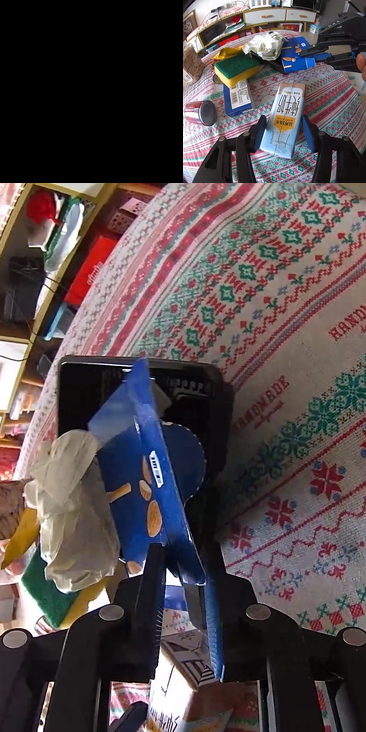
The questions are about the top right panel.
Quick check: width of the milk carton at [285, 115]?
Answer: 0.04 m.
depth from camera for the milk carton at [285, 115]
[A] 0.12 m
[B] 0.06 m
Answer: [A] 0.12 m
